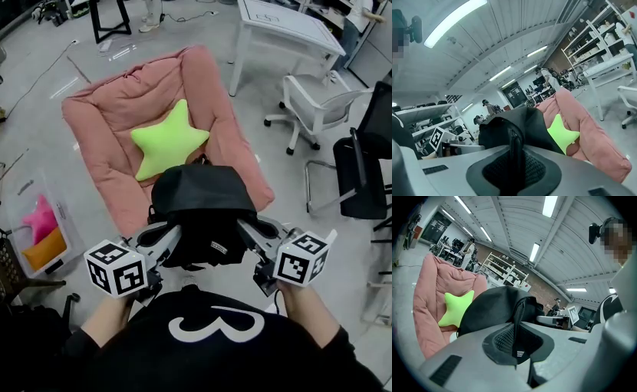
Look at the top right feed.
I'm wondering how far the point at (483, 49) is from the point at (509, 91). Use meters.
3.38 meters
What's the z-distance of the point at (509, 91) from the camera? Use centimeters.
535 centimeters
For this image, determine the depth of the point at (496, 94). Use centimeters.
481 centimeters
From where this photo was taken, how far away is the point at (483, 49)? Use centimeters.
224 centimeters
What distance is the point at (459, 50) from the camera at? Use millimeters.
1681 millimeters
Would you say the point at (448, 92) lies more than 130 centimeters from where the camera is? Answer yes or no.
yes
